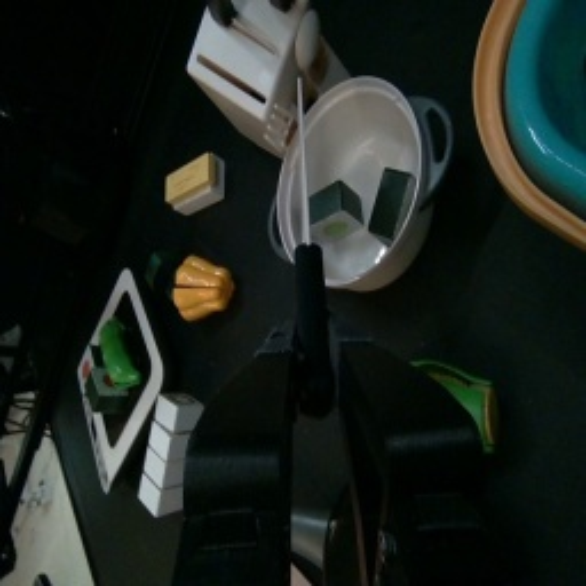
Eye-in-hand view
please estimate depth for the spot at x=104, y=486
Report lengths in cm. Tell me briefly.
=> Depth: 46.8 centimeters.
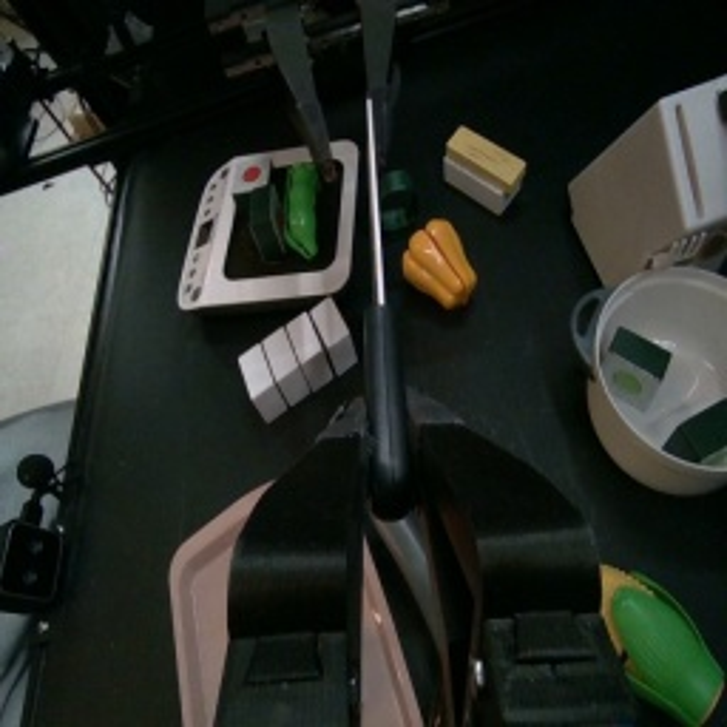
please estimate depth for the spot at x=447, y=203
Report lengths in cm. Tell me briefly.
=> Depth: 45.1 centimeters.
